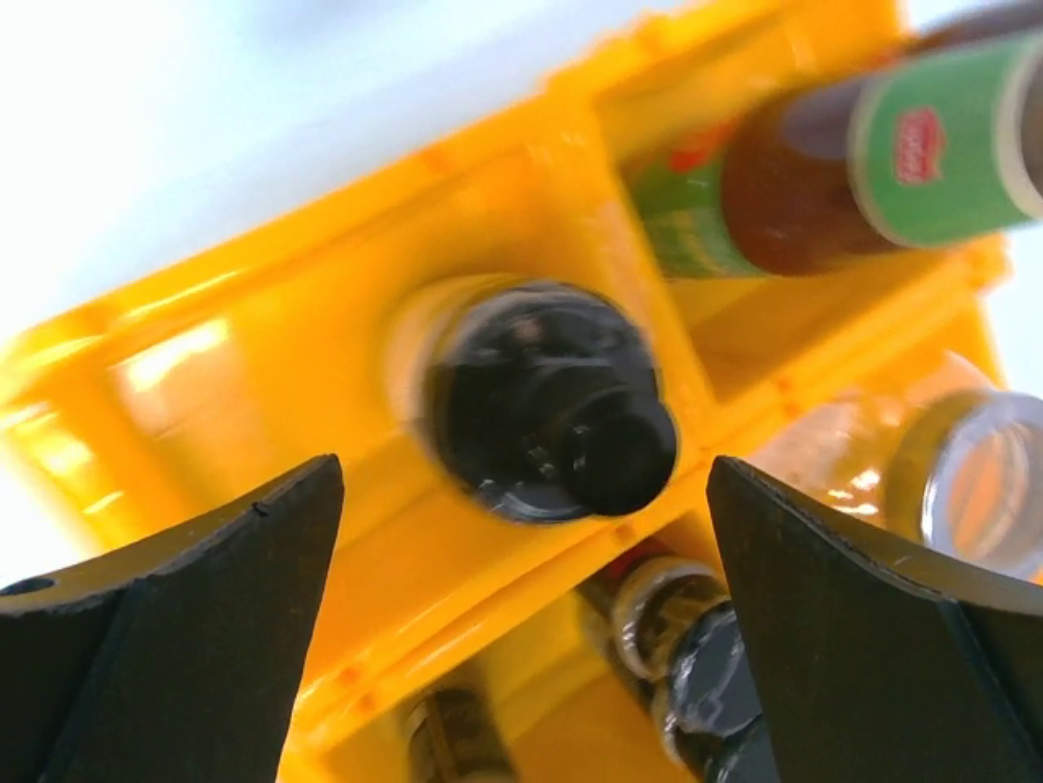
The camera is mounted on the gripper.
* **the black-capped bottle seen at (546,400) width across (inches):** 2.3
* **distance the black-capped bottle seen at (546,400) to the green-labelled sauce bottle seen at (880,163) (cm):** 8.9
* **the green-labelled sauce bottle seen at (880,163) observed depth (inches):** 5.3
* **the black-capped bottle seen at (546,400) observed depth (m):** 0.122
